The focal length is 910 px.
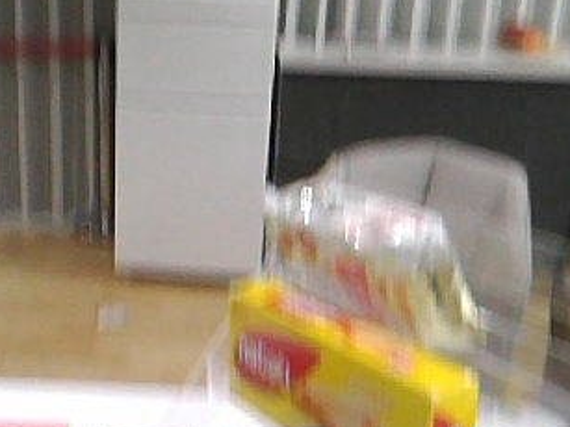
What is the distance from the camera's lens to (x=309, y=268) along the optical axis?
2.040 feet

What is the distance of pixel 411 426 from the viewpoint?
519mm

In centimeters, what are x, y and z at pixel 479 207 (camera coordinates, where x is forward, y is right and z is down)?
(166.5, 34.2, -1.0)

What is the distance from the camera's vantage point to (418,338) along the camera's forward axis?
0.57 meters

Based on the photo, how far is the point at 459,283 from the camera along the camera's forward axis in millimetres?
578

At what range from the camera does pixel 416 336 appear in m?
0.57

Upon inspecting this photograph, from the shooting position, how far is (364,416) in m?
0.55

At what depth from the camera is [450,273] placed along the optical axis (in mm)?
566

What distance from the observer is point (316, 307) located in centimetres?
61.6

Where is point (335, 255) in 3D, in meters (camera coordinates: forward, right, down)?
(0.594, 0.032, 0.027)

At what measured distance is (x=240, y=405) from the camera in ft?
2.17
